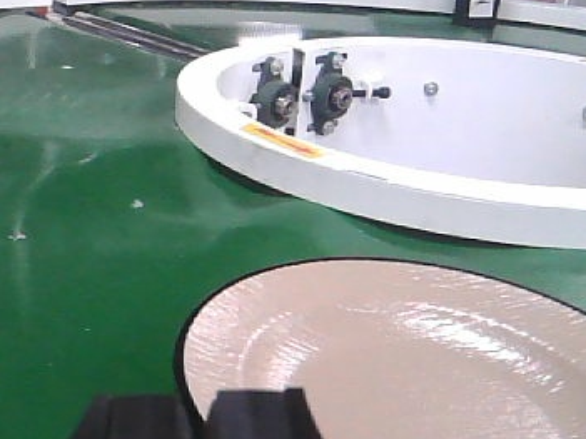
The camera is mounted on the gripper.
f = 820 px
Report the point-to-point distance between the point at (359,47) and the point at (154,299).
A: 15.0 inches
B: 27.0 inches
B
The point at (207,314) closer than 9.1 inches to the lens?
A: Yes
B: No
B
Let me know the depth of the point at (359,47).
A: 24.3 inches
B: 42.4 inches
B
